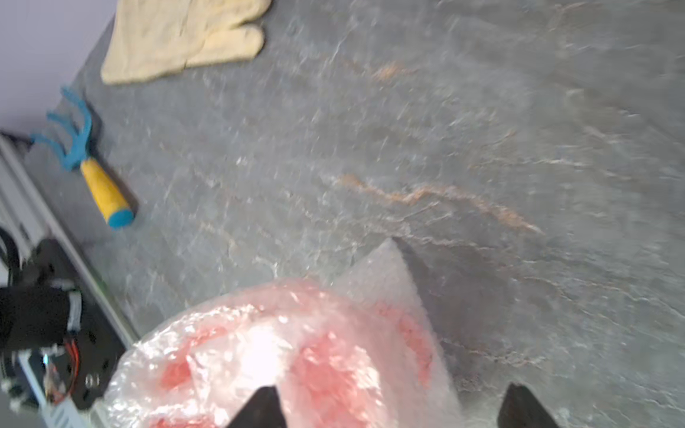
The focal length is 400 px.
Find out if the surface at [426, 165] is farther than 5.5 inches from the camera
Reply YES or NO.
Answer:
YES.
Measure the surface at [188, 216] to the surface at [15, 45], straight line. Measure in inches. Round it. Reply in plain English.
Answer:
Best guess: 14 inches.
What distance is there between the surface at [426, 165] and the surface at [51, 344]? Measure in inches. Round it. Reply in plain English.
Answer:
About 17 inches.
Camera-wise, the surface at [42, 142] or the surface at [188, 216], which is closer? Reply in plain English.
Answer:
The surface at [188, 216] is in front.
The surface at [15, 45] or the surface at [258, 17], which one's closer? Reply in plain English.
Answer:
The closer one is the surface at [258, 17].
I want to know how far the surface at [379, 22] is from the camera. Measure in inches. Round it. Reply in plain English.
Answer:
Approximately 14 inches.
